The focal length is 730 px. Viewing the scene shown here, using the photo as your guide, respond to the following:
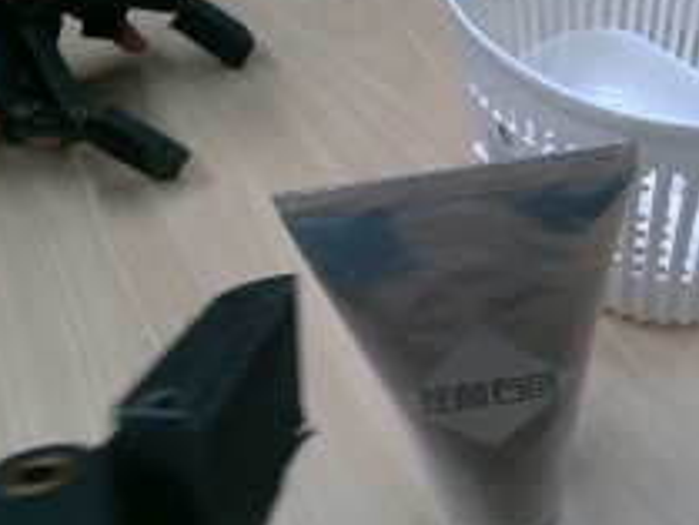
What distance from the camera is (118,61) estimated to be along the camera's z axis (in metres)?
0.434

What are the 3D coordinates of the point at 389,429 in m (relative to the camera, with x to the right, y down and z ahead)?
(0.014, 0.058, 0.251)

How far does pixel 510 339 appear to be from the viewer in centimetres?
14.1

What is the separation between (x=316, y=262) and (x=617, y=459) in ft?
0.475

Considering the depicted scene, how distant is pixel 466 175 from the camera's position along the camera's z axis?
0.389 ft

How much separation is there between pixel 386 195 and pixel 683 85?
8.96 inches

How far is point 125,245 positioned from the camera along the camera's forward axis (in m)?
0.337

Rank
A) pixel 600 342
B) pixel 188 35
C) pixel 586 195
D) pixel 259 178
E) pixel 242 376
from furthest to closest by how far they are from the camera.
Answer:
pixel 188 35, pixel 259 178, pixel 600 342, pixel 586 195, pixel 242 376

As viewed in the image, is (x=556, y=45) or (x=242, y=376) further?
(x=556, y=45)

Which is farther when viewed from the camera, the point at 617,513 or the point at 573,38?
the point at 573,38

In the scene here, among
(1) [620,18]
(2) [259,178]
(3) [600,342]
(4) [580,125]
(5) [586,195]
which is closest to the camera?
(5) [586,195]

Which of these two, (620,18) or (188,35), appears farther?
(188,35)

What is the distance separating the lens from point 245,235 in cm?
32.6

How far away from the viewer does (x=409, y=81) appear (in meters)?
0.370

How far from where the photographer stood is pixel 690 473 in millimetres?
217

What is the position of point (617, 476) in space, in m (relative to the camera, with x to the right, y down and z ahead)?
(0.085, 0.068, 0.222)

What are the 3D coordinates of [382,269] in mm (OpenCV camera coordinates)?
(6, 1, 132)

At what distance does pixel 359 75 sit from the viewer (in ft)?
1.250

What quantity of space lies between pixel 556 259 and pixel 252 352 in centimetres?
6.7

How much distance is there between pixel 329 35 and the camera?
410mm

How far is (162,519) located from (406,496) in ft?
0.569

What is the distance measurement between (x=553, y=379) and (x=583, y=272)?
0.099 ft

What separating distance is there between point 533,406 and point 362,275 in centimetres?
5.3
